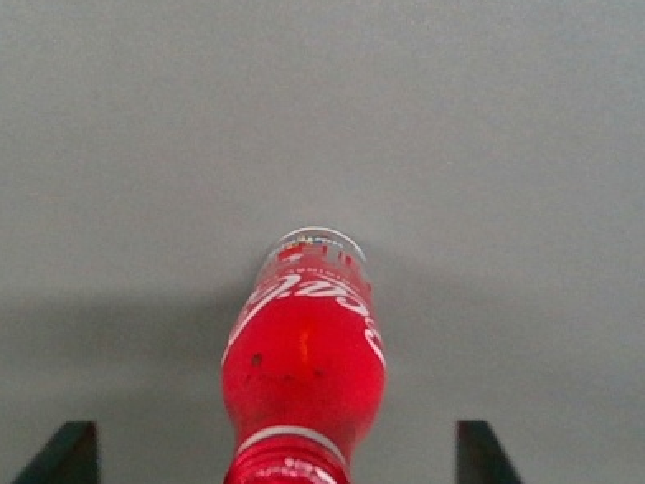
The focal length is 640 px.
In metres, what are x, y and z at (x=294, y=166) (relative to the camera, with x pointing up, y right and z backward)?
(0.036, -0.013, -0.296)

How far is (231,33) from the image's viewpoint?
283mm

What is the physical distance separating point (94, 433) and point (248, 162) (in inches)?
6.77

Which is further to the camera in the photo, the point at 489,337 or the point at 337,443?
the point at 489,337

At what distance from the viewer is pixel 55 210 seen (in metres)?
0.30

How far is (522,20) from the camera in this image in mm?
282

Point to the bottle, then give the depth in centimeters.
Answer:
[304, 367], 16.7 centimeters

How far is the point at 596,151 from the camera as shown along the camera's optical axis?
29.5 centimetres

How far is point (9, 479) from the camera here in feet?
1.09

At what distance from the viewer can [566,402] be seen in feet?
1.06

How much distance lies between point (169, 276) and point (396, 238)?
0.11 metres

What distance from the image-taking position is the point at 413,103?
29.0 cm

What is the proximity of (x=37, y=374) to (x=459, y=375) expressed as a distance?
212mm

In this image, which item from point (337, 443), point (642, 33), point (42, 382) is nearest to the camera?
point (337, 443)

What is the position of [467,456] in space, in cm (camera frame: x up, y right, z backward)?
(-4.3, 2.9, -12.8)

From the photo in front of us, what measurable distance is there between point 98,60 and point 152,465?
20.4 cm

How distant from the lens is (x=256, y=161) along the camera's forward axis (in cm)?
29.6

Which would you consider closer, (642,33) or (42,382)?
(642,33)
